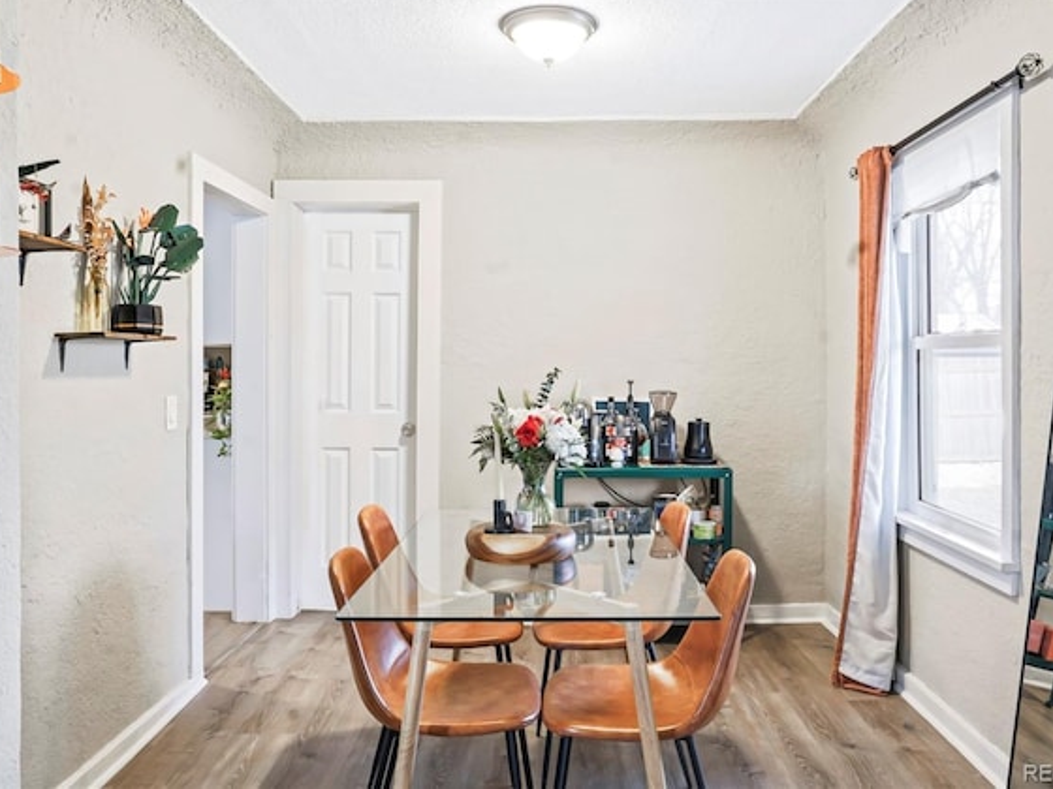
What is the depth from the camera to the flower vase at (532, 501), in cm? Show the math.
Edges: (540, 471), (540, 526)
True size across the view ≈ 16.6 cm
Apparent size = 526 − 471 = 55 px
Focal length ≈ 810 px
Distance from the camera = focal length × true size / apparent size = 810 × 16.6 / 55 = 244.5 cm
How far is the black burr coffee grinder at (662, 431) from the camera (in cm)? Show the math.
Edges: (663, 390), (664, 464)
True size across the view ≈ 35.4 cm
Apparent size = √((664 − 663)² + (464 − 390)²) = 74 px
Distance from the camera = focal length × true size / apparent size = 810 × 35.4 / 74 = 387.5 cm
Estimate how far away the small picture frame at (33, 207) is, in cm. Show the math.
Edges: (33, 178), (34, 234)
True size across the view ≈ 14.7 cm
Apparent size = √((34 − 33)² + (234 − 178)²) = 56 px
Distance from the camera = focal length × true size / apparent size = 810 × 14.7 / 56 = 212.6 cm
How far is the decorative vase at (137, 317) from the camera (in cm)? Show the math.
Edges: (110, 318), (163, 319)
True size across the view ≈ 16.3 cm
Apparent size = √((163 − 110)² + (319 − 318)²) = 53 px
Distance from the camera = focal length × true size / apparent size = 810 × 16.3 / 53 = 249.1 cm
